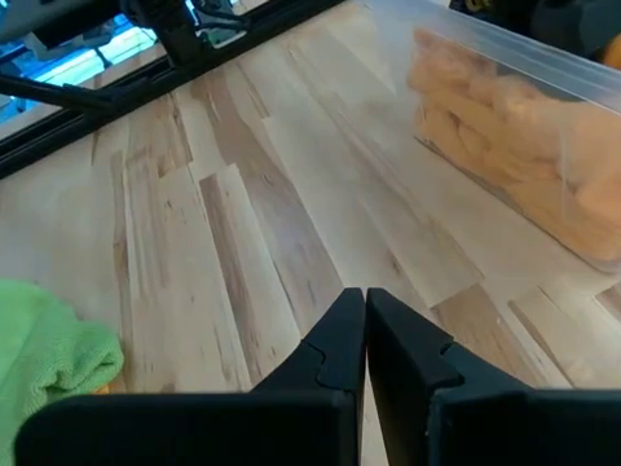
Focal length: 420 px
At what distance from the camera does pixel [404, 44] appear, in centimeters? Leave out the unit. 29.2
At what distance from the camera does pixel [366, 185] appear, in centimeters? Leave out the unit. 36.7
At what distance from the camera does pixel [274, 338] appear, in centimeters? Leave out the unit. 30.8
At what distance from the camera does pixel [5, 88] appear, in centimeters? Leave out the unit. 53.7
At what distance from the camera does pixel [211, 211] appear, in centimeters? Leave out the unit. 41.6
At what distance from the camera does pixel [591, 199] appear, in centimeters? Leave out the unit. 21.9
